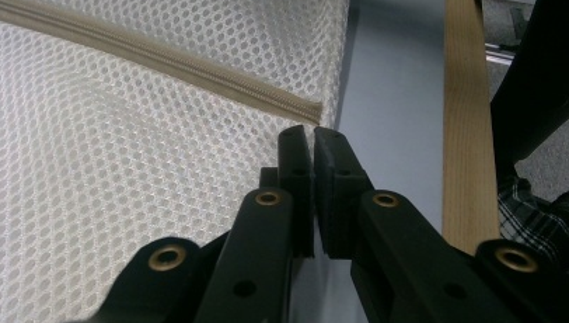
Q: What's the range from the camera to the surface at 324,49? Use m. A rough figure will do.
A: 0.13m
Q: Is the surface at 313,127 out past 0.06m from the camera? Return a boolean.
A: true
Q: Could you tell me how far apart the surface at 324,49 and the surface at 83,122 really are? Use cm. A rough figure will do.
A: 10cm
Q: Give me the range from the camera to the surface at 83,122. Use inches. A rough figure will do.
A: 4in
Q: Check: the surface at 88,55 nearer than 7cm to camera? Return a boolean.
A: false
